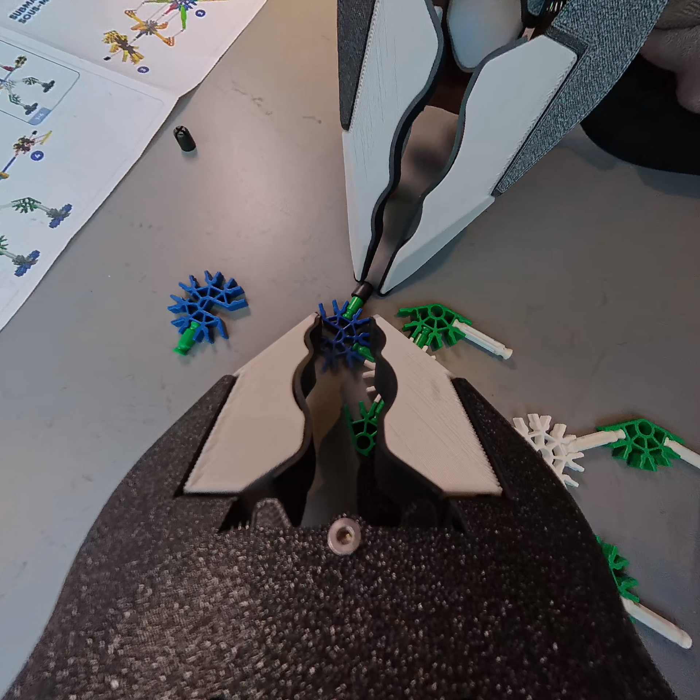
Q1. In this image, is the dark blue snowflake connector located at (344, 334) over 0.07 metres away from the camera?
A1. Yes.

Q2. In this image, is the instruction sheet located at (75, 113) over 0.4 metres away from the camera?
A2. No.

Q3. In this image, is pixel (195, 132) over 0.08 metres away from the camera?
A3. Yes.

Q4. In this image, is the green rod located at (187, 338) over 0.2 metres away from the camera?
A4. No.

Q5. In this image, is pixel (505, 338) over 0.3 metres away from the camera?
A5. No.

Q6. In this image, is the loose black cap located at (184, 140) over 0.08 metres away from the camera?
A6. Yes.

